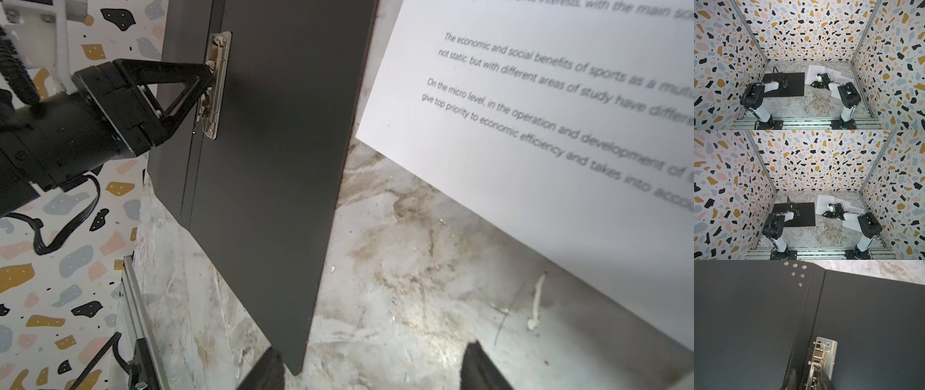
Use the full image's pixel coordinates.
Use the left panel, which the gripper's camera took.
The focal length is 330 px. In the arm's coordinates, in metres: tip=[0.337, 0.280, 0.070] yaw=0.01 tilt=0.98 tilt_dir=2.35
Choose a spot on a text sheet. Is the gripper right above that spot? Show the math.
Text sheet: pixel (621, 62)
Where the gripper would land: (459, 328)
Error right in the image ≈ 0.061 m
Error up in the image ≈ 0.080 m
Image right, in the arm's axes = (cos(yaw), sin(yaw)) = (cos(0.01), sin(0.01)) = (1.000, 0.010)
Image up, in the arm's axes = (-sin(yaw), cos(yaw)) = (-0.010, 1.000)
Move = error right × image right + error up × image up = 0.061 × (1.000, 0.010) + 0.080 × (-0.010, 1.000) = (0.060, 0.081) m
Goal = tip + move = (0.337, 0.280) + (0.060, 0.081) = (0.397, 0.361) m
Length of the move = √(0.060² + 0.081²) = 0.101 m
Lined up (within 0.02 m)? 0.101 ≥ 0.02, so no
